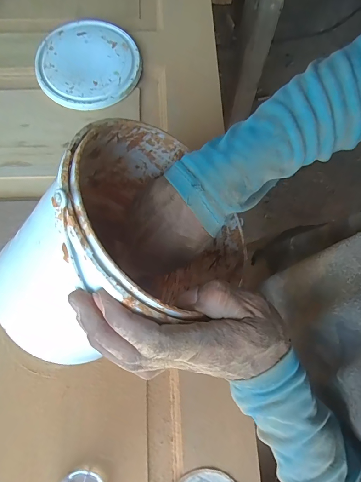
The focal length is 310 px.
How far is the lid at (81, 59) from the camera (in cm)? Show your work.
Edge pixels: (34, 65), (142, 65)
Real span ≈ 18.3 cm
Span in the image = 142 - 34 = 108 px
Distance from the camera = focal length · real span / span in the image = 310 · 18.3 / 108 = 52.5 cm
